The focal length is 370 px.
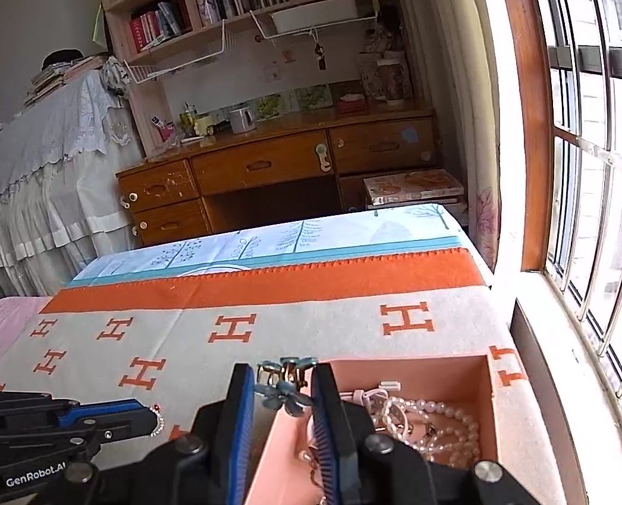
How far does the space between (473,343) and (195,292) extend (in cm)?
33.1

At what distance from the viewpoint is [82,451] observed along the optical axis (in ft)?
0.41

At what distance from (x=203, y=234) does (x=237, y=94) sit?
71.9cm

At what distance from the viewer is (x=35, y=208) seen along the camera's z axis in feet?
4.26

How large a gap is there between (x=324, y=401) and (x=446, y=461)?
14.7 centimetres

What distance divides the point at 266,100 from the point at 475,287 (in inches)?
58.48

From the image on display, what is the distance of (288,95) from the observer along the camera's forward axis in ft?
5.10

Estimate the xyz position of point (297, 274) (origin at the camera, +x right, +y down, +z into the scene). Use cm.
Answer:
(-1.7, 2.7, 43.3)

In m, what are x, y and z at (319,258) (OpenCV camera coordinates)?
(0.010, 0.008, 0.462)

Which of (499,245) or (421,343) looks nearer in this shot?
(421,343)

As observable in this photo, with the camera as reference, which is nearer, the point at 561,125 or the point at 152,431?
the point at 152,431

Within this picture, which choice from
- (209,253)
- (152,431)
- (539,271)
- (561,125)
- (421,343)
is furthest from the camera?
(539,271)

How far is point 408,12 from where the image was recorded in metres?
1.03

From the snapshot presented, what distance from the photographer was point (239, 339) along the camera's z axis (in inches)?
13.61

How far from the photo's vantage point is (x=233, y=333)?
1.169ft

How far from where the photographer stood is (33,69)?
1.49 metres

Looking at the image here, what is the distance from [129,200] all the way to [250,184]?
1.698 feet

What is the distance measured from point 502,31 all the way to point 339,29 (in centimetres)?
105.6

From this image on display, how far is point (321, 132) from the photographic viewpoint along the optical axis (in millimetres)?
1103

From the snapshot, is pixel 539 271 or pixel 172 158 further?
pixel 172 158

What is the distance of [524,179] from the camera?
654 mm

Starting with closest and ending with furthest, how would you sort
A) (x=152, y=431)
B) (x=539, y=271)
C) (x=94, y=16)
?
(x=152, y=431)
(x=539, y=271)
(x=94, y=16)

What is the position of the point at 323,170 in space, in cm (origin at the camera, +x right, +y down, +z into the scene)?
(4.1, -26.4, 115.7)
